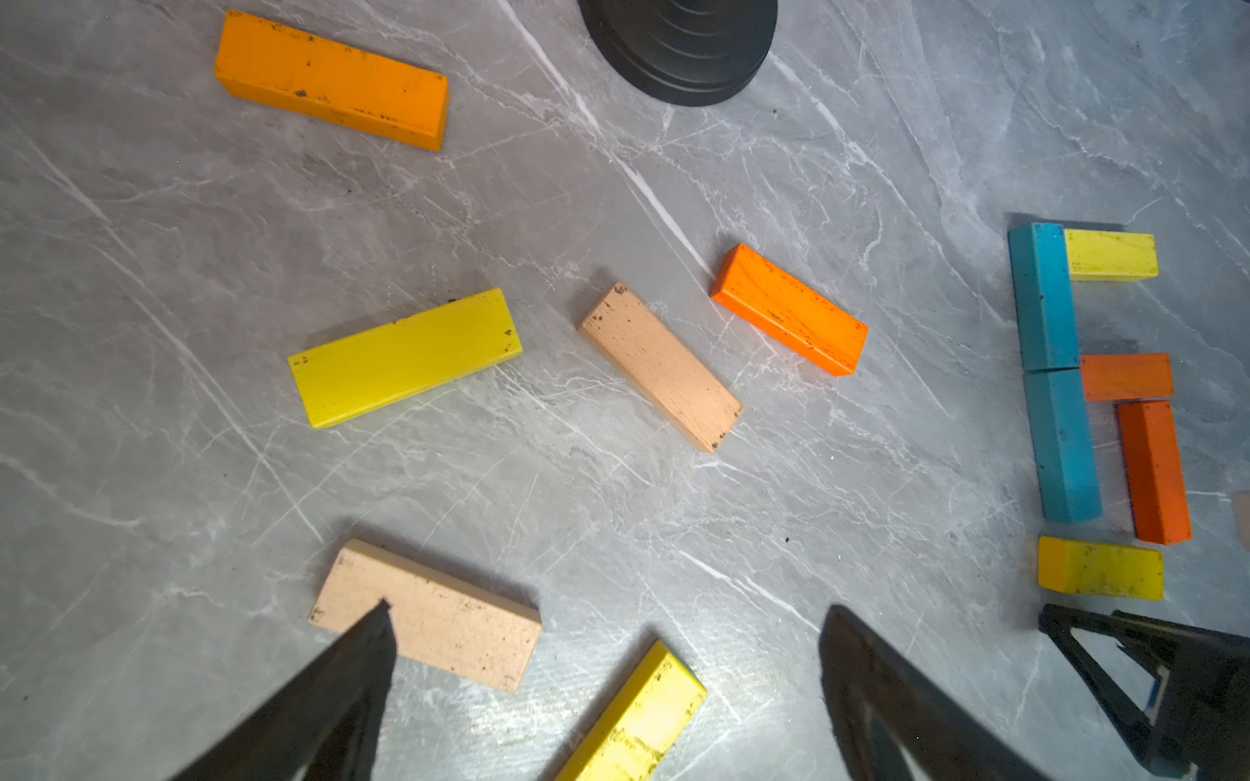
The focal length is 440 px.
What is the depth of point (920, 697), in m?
0.07
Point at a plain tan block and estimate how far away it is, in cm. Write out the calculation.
Pixel: (462, 630)
Edge pixels: (327, 579), (532, 653)
Size in the image = √((532 − 327)² + (653 − 579)²) = 218 px
Actual size ≈ 8.8 cm
Depth = focal length × actual size ÷ size in the image = 440 × 8.8 ÷ 218 = 17.8 cm
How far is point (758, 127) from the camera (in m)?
0.26
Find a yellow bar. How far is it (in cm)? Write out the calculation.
Pixel: (397, 359)
Edge pixels: (394, 322), (418, 392)
Size in the image = √((418 − 394)² + (392 − 322)²) = 74 px
Actual size ≈ 3.0 cm
Depth = focal length × actual size ÷ size in the image = 440 × 3.0 ÷ 74 = 17.8 cm
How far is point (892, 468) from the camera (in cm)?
26.0
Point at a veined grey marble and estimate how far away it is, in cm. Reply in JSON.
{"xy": [215, 232], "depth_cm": 18.5}
